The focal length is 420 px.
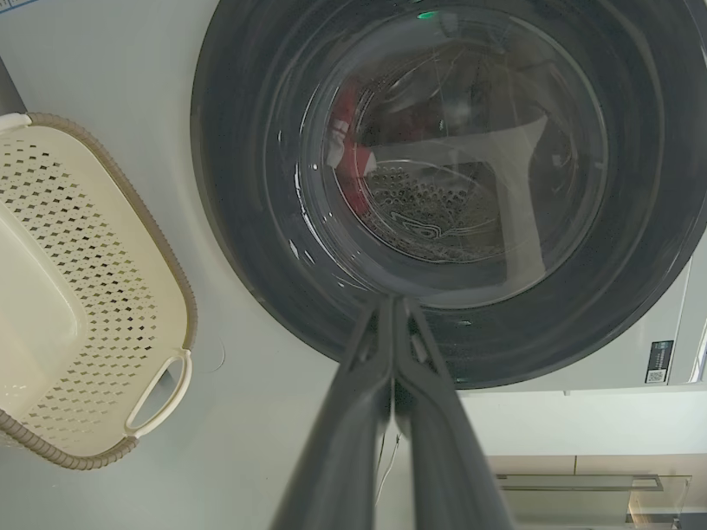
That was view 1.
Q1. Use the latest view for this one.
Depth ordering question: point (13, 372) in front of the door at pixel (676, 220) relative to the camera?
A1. No

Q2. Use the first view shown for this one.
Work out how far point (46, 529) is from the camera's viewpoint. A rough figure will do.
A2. About 493 millimetres

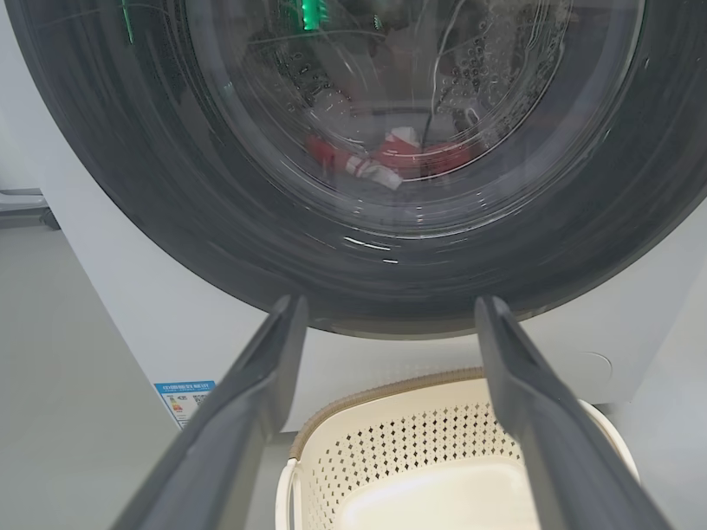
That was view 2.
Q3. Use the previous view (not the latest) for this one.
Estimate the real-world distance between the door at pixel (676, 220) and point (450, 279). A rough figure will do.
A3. About 218 millimetres

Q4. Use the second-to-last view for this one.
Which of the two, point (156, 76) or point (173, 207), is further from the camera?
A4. Point (173, 207)

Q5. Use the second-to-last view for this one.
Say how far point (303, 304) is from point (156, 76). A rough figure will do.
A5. About 248 millimetres

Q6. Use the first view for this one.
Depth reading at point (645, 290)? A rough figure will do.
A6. About 340 millimetres

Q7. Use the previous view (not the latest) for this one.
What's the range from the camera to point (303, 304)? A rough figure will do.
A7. About 449 millimetres

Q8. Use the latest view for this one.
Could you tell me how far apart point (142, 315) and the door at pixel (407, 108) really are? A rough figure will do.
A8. About 303 millimetres

